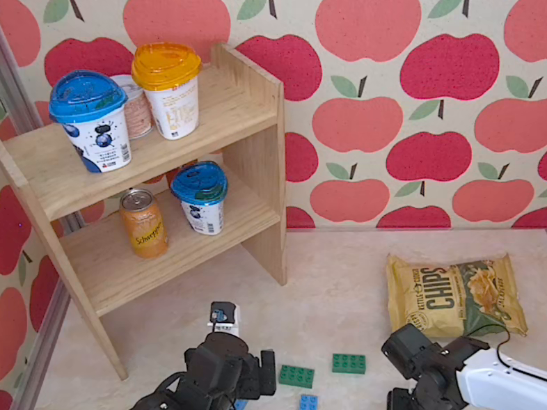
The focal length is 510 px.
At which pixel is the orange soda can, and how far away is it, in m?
(148, 236), 0.848 m
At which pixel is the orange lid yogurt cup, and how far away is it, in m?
(176, 117), 0.729 m
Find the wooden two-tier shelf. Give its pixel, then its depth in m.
(244, 112), 0.807 m
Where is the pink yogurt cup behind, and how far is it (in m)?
(139, 120), 0.748 m
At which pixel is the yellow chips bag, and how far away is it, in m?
(449, 300), 1.008 m
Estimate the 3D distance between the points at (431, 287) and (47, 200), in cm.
71.7
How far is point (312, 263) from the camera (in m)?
1.18
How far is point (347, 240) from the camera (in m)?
1.23
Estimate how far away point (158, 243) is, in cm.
86.6
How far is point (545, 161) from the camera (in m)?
1.12
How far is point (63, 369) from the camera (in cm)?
101.0
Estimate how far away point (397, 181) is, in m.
1.17
